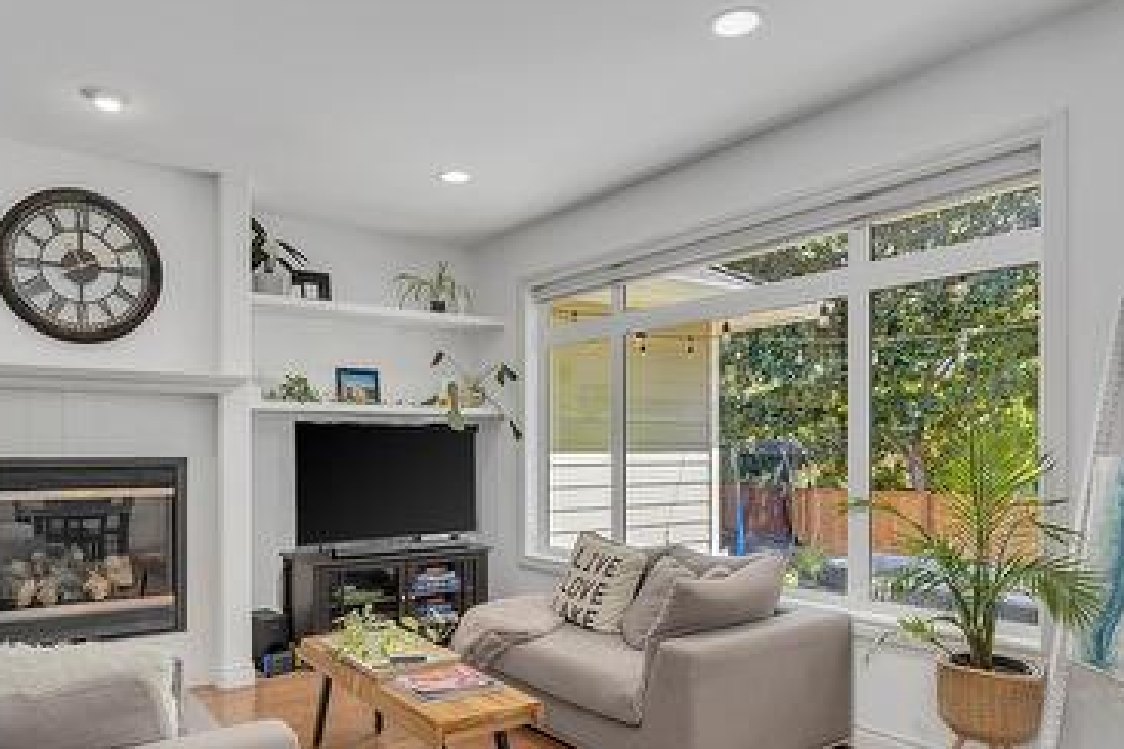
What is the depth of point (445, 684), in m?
2.764
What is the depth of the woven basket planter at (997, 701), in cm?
258.2
